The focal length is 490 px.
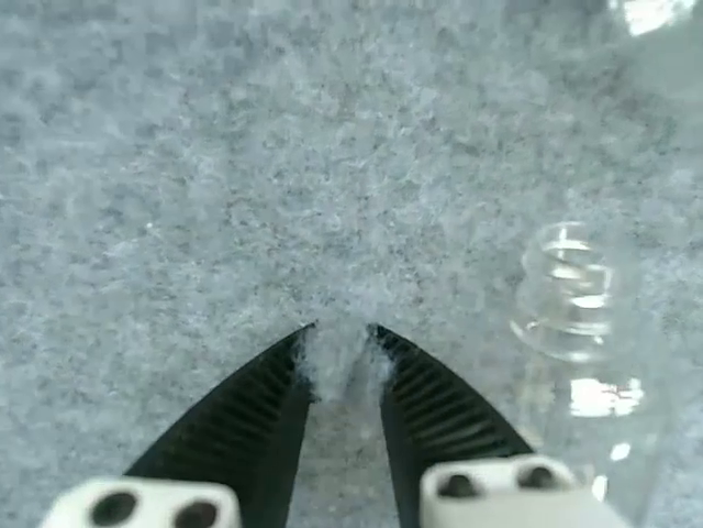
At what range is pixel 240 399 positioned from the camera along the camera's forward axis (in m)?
0.102

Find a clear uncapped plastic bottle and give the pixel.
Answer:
(571, 318)

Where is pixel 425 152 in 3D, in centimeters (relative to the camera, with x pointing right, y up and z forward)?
(1.3, 2.1, 9.0)

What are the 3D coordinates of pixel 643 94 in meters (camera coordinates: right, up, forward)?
(0.050, 0.030, 0.086)

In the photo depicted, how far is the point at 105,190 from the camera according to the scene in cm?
9.2

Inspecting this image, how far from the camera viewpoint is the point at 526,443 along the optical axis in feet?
0.285

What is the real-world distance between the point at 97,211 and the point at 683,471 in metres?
0.165

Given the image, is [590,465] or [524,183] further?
[590,465]

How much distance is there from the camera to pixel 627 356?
11.7 cm

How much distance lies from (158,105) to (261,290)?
4.0 cm

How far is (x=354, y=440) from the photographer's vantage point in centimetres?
12.8

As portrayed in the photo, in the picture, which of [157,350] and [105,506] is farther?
[157,350]

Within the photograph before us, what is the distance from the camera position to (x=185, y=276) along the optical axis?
10.2 centimetres

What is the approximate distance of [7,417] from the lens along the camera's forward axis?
121 mm

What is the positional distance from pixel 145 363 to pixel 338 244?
0.054 m

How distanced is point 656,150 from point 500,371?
5.7cm

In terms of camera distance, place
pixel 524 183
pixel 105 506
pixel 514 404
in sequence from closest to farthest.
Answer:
pixel 105 506, pixel 524 183, pixel 514 404

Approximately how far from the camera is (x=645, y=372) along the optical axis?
0.394 feet
